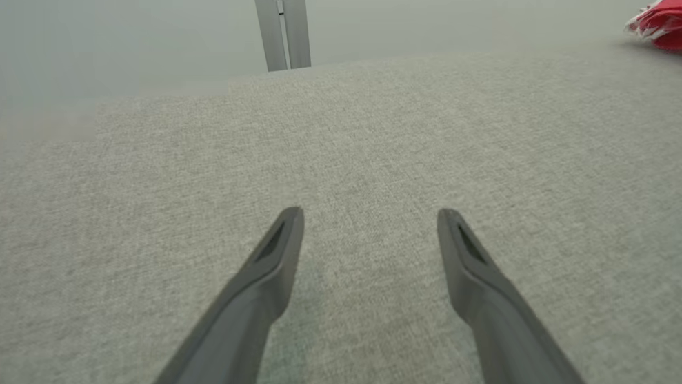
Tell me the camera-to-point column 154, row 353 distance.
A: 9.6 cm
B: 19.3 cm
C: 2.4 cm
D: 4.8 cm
A
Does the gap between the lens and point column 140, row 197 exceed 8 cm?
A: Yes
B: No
A
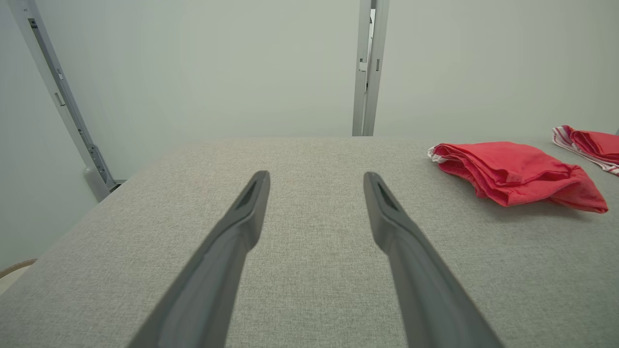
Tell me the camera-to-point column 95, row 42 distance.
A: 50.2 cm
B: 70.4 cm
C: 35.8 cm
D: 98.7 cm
B
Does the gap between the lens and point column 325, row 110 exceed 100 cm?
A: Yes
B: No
B
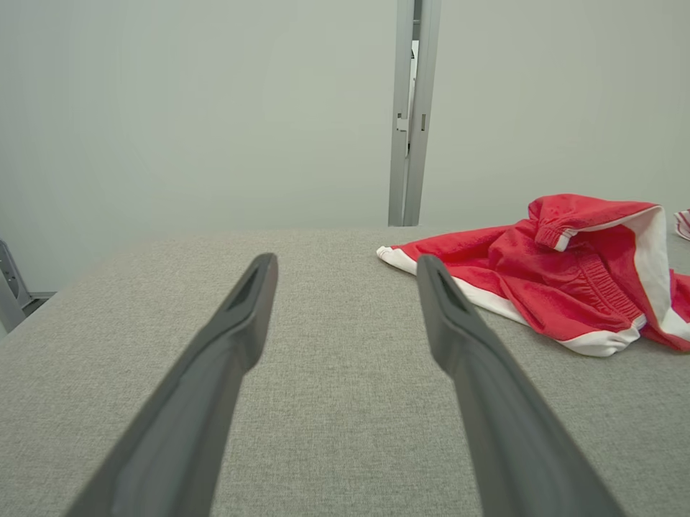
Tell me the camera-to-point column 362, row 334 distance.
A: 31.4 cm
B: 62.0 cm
A
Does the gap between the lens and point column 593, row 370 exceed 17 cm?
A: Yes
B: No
A
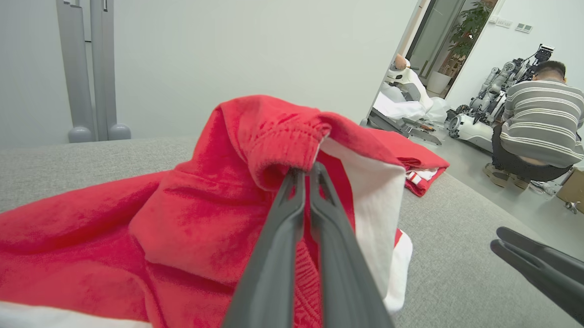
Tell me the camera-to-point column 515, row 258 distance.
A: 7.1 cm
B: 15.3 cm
B
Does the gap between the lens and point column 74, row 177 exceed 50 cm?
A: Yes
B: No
B
